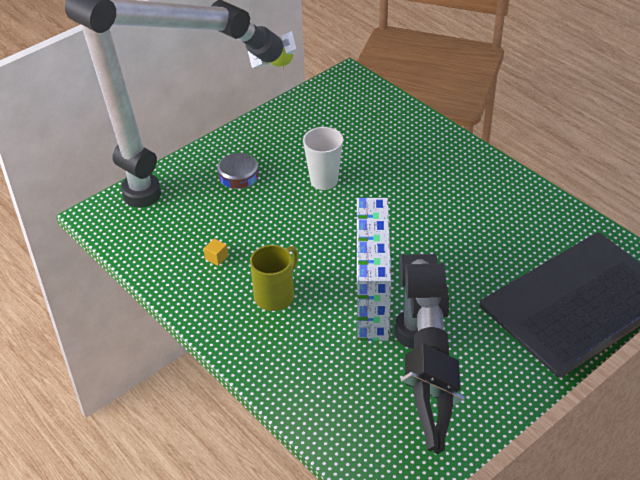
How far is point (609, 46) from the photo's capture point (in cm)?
403.0

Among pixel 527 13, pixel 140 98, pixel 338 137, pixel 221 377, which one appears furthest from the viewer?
pixel 527 13

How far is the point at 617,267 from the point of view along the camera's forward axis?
75.40 inches

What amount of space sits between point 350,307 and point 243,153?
0.466 m

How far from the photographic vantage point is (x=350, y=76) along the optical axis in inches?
94.22

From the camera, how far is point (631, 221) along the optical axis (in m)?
3.319

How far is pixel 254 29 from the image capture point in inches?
83.55

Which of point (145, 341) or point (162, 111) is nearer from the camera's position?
point (162, 111)

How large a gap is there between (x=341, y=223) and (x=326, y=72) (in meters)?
0.521

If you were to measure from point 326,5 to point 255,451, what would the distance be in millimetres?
2232

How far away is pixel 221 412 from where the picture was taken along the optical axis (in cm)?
281.9

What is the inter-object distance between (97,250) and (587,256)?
95.8 cm

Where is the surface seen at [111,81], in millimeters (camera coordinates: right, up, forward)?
(-385, 293, 1860)

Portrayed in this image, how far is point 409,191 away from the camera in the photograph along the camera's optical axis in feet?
6.892

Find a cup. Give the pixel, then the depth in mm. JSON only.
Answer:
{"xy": [323, 156], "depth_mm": 2032}

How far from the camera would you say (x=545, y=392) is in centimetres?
173.0

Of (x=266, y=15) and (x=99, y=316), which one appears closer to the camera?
(x=266, y=15)

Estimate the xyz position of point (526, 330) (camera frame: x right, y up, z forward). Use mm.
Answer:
(371, -163, 1812)

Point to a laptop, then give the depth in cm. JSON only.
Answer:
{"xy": [571, 304], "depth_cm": 185.2}
